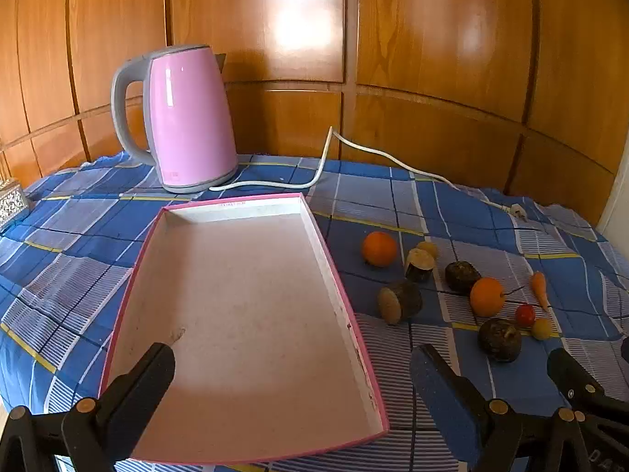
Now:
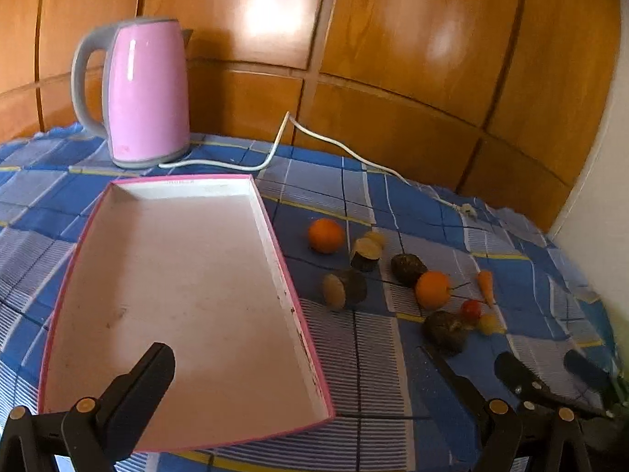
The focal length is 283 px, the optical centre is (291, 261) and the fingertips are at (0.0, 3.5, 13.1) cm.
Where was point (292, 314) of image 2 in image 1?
[348, 329]
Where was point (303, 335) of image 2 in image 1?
[359, 349]
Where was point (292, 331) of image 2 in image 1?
[349, 346]
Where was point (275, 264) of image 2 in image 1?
[330, 280]
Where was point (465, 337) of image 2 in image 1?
[519, 343]
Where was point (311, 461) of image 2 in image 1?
out of view
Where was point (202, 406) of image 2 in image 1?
[258, 421]
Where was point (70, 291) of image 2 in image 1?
[129, 313]
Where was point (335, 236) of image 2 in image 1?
[388, 248]
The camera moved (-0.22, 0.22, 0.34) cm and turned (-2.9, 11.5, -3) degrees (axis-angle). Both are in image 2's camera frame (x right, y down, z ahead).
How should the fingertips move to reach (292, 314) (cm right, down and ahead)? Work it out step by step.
Match in image 1: (348, 329)
Lens distortion: small
With the camera's turn undone = (348, 329) rotated by (2.9, -11.5, 3) degrees = (287, 314)
Disparity in x = 287 − 292 = -5 px, too small to triangulate
Depth by eye ≈ 21.2 cm
Right of the camera = (x − centre x) × depth ÷ focal length = (292 − 291) × 21.2 ÷ 283 = 0.1 cm
Down from the camera = (y − centre y) × depth ÷ focal length = (314 − 261) × 21.2 ÷ 283 = 4.0 cm
From the fingertips = (right, down, depth) − fingertips = (0.1, 4.0, 21.2) − (0.0, 3.5, 13.1) = (0.1, 0.5, 8.1) cm
Would the fingertips close on that exact spot? no
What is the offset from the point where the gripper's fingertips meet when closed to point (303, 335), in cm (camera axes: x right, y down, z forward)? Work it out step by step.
Match in image 1: (359, 349)
Lens distortion: small
With the camera's turn undone = (359, 349) rotated by (2.9, -11.5, 3) degrees = (296, 333)
Disparity in x = 296 − 303 = -7 px, too small to triangulate
Depth by eye ≈ 19.2 cm
Right of the camera = (x − centre x) × depth ÷ focal length = (303 − 291) × 19.2 ÷ 283 = 0.8 cm
Down from the camera = (y − centre y) × depth ÷ focal length = (335 − 261) × 19.2 ÷ 283 = 5.0 cm
From the fingertips = (right, down, depth) − fingertips = (0.8, 5.0, 19.2) − (0.0, 3.5, 13.1) = (0.8, 1.5, 6.1) cm
Would the fingertips close on that exact spot? no
